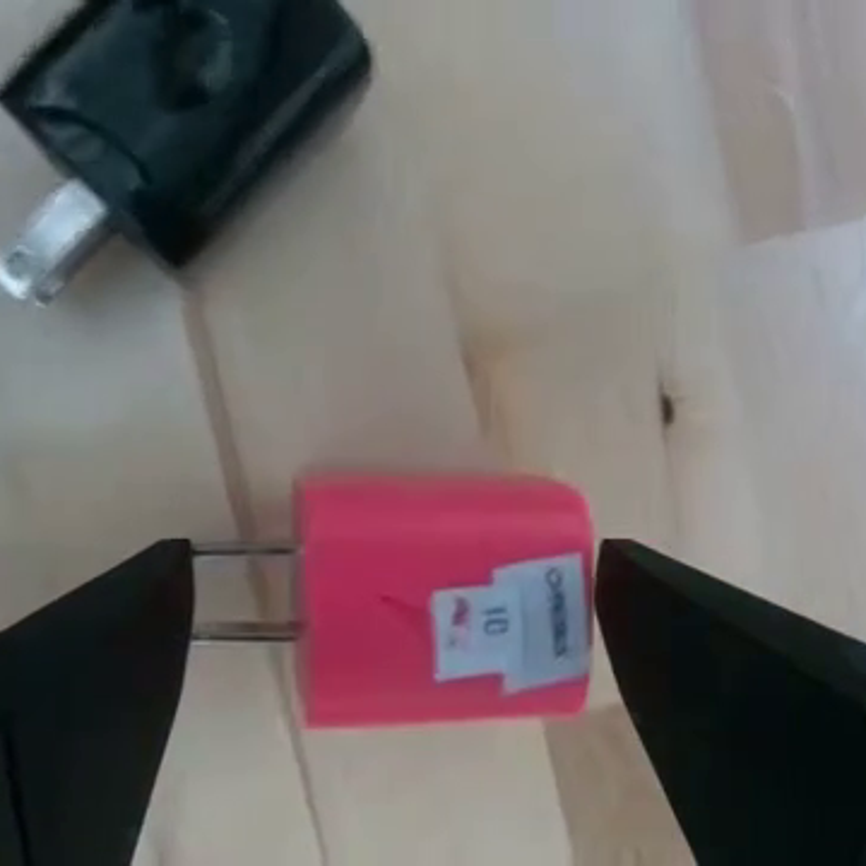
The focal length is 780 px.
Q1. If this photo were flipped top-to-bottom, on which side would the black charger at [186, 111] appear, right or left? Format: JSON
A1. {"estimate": "left"}

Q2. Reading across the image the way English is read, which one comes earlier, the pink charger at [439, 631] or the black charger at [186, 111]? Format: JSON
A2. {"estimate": "the black charger"}

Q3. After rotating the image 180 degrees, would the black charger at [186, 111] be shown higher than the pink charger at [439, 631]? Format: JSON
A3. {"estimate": "no"}

